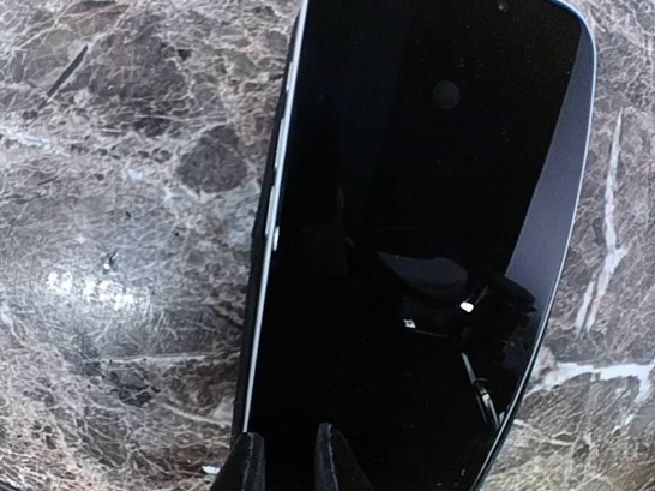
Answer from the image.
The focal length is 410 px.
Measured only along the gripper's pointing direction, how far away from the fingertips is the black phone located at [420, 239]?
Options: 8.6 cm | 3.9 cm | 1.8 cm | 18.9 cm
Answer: 1.8 cm
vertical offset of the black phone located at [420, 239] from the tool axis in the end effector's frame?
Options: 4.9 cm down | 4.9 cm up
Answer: 4.9 cm up
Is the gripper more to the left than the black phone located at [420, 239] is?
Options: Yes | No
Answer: Yes
